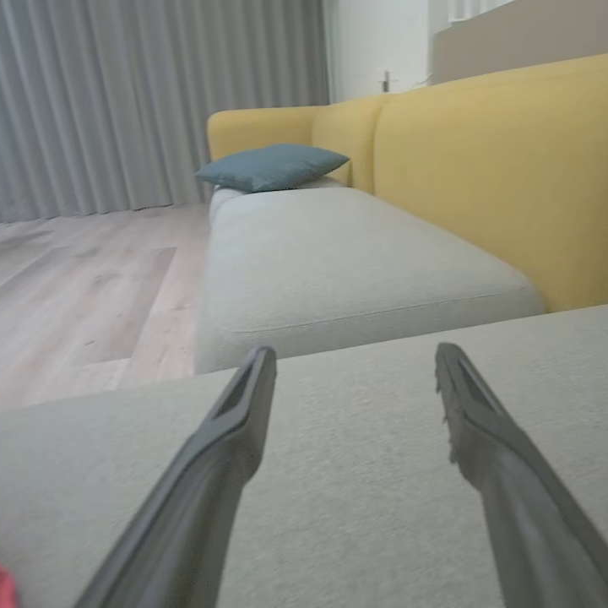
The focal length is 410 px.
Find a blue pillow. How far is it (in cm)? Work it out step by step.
Position in the image: (273, 165)
Endpoints: (196, 174), (348, 161)
Span in pixels = sqrt((348 - 196)^2 + (174 - 161)^2) = 153 px
True span ≈ 64.2 cm
Depth = focal length * true span / span in pixels = 410 * 64.2 / 153 = 172.0 cm
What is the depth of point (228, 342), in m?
0.57
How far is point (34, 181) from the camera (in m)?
3.07
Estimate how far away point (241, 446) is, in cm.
7.8
